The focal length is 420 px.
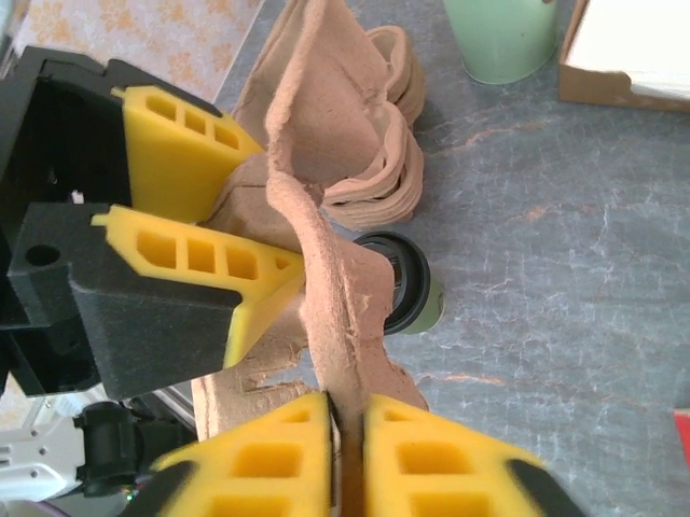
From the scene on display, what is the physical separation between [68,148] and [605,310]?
0.402 metres

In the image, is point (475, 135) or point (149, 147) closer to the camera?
point (149, 147)

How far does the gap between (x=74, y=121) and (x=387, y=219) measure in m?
0.314

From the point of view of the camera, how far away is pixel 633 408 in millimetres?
341

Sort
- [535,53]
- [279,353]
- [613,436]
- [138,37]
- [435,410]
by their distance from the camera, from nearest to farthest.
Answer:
[279,353] < [613,436] < [435,410] < [535,53] < [138,37]

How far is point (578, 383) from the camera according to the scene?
0.362m

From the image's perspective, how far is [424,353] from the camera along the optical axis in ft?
1.410

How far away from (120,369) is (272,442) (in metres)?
0.065

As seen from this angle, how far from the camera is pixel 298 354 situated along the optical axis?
0.167 m

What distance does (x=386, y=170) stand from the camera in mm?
371

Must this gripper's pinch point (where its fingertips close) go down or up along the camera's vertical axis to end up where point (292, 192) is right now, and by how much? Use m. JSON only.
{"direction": "up", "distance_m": 0.050}

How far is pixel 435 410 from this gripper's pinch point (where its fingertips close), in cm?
34.7

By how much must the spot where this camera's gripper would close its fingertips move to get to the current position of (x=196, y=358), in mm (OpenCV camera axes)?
(-44, -6, 27)

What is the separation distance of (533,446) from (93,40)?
757 mm

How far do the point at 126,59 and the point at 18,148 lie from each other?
67.2cm

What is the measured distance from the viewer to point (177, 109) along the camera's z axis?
143mm

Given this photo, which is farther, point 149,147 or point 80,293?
point 149,147

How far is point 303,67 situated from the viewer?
11.7 cm

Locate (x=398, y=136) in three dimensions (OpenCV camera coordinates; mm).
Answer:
(45, -108, 383)

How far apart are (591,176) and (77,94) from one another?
424 millimetres

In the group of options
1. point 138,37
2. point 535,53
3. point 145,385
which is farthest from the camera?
point 138,37

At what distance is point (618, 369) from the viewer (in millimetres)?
352

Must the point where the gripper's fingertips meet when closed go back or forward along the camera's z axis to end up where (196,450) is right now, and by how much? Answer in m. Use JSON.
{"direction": "back", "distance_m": 0.027}

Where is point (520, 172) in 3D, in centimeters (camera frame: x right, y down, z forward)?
(17.8, -8.6, 43.8)

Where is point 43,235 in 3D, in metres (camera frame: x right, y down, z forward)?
(-0.066, -0.004, 0.091)

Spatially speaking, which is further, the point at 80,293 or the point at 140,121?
the point at 140,121

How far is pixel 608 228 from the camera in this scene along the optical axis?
1.265ft
